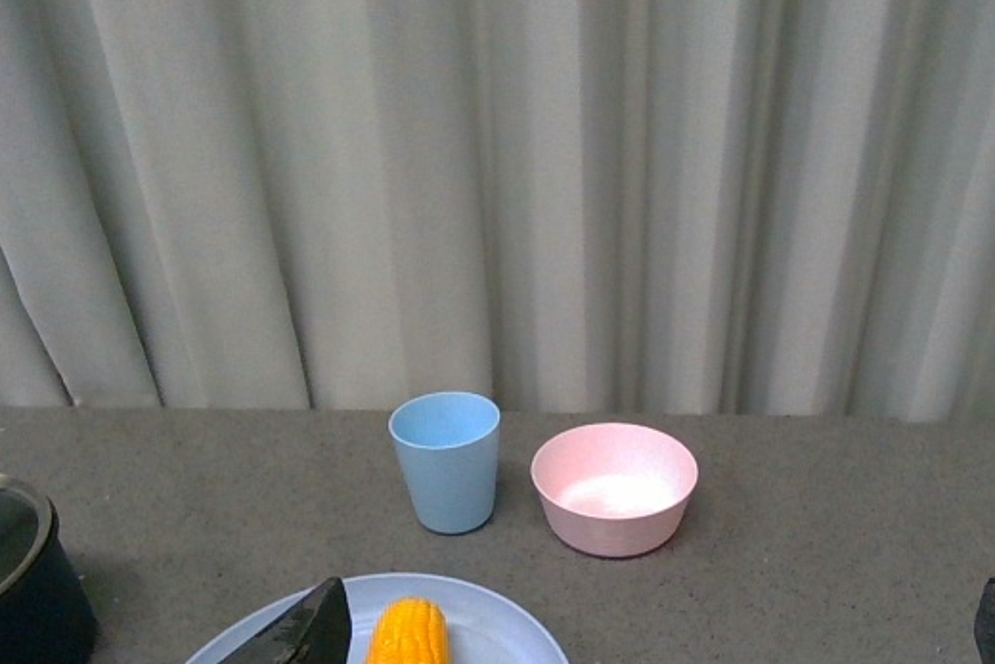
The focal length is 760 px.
How much more must the gripper move forward for its fingers to be level with the cup at (458, 504)? (in inches) Answer in a sentence. -> I'd say 14.2 inches.
Sideways distance, fingertips to the cup at (458, 504)? (in inches) Tell me briefly. -> About 3.9 inches to the left.
